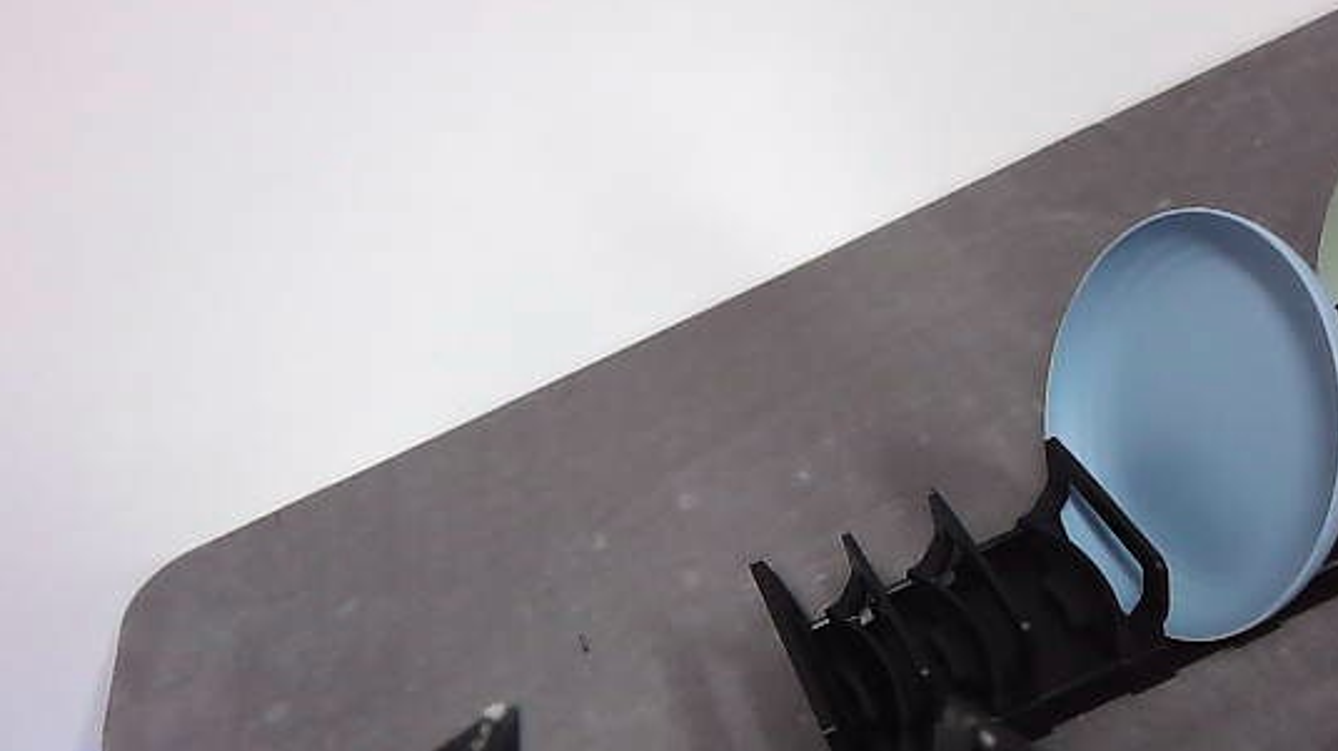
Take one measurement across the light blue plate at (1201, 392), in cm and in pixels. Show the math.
Physical size ≈ 18.3 cm
Edge pixels: (1115, 244), (1313, 573)
Size in pixels = √((1313 - 1115)² + (573 - 244)²) = 384 px
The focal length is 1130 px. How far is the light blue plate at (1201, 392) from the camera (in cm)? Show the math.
Distance from the camera = focal length × physical size / size in pixels = 1130 × 18.3 / 384 = 53.9 cm
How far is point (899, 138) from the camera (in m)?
0.87
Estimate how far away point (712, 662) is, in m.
0.67
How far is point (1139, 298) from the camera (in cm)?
56.6
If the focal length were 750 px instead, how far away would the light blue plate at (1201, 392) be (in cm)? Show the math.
Distance from the camera = focal length × physical size / size in pixels = 750 × 18.3 / 384 = 35.7 cm
